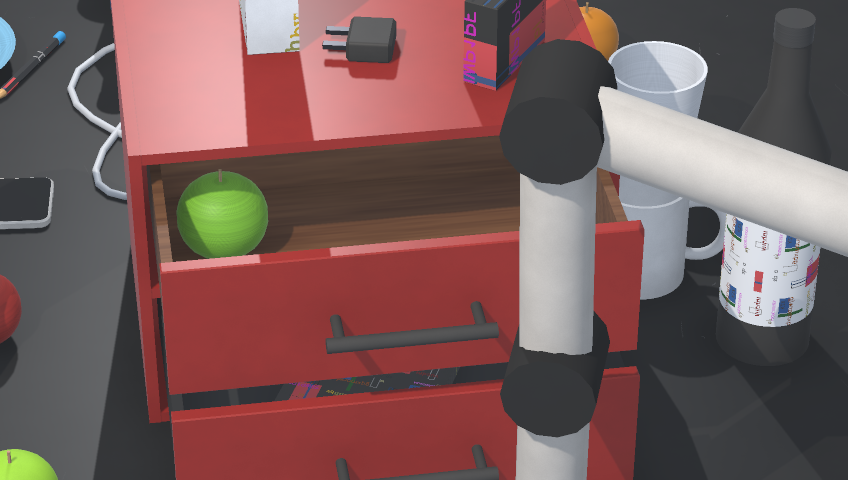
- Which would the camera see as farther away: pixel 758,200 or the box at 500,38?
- The box at 500,38.
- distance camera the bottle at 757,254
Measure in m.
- About 1.93 m.
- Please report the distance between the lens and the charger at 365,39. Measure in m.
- About 1.88 m.
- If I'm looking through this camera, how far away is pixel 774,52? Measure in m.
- About 1.86 m.
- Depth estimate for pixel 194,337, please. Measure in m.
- About 1.72 m.
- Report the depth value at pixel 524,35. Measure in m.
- About 1.87 m.
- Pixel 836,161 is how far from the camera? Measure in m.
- About 2.23 m.
